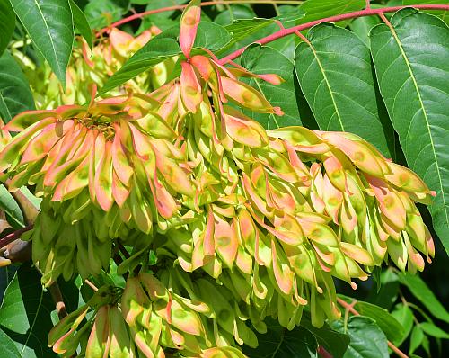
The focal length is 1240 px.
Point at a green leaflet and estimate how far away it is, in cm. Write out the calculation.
Position in the image: (341, 85)
Endpoints: (312, 29), (389, 156)
Size in pixels = √((389 − 312)² + (156 − 29)²) = 149 px
Actual size ≈ 8.6 cm
Depth = focal length × actual size ÷ size in pixels = 1240 × 8.6 ÷ 149 = 71.6 cm
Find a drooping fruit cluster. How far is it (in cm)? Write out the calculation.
Position in the image: (92, 70)
Endpoints: (30, 83), (171, 59)
Size in pixels = √((171 − 30)² + (83 − 59)²) = 143 px
Actual size ≈ 10.9 cm
Depth = focal length × actual size ÷ size in pixels = 1240 × 10.9 ÷ 143 = 94.5 cm
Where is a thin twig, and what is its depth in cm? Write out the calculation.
Position in the image: (57, 299)
Endpoints: (53, 282), (63, 317)
Size in pixels = √((63 − 53)² + (317 − 282)²) = 36 px
Actual size ≈ 2.1 cm
Depth = focal length × actual size ÷ size in pixels = 1240 × 2.1 ÷ 36 = 72.3 cm
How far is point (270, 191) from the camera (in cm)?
60.8
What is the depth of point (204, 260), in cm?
59.5
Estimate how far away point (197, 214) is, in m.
0.60
